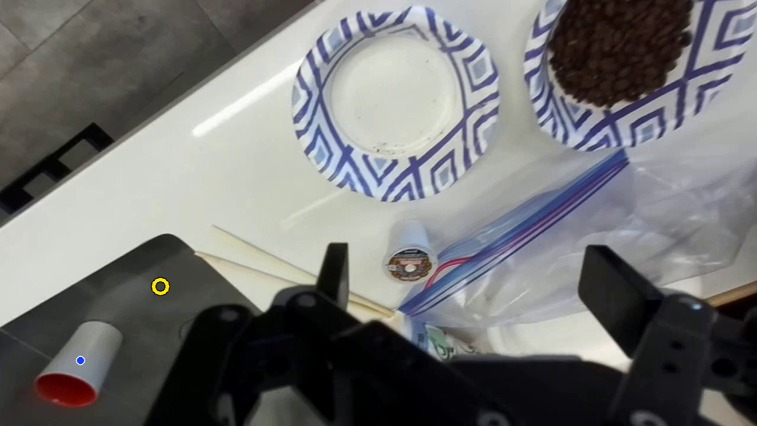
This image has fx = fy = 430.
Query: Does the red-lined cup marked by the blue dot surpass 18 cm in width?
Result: no
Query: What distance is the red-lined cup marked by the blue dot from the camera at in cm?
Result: Looks like 69.1 cm.
